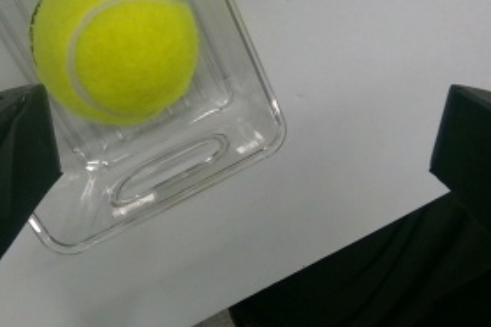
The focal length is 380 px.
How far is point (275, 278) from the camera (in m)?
0.25
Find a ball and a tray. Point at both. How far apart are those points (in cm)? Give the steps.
Ball: at (115, 41), depth ≈ 12.7 cm
Tray: at (243, 116), depth ≈ 21.9 cm
Gap in the image plane ≈ 5.3 cm
Depth gap = 21.9 - 12.7 = 9.2 cm
Straight-line distance = √(gap in the image plane² + depth gap²) = √(5.3² + 9.2²) = 10.6 cm
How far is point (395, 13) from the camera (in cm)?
22.3
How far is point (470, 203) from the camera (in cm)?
8.3
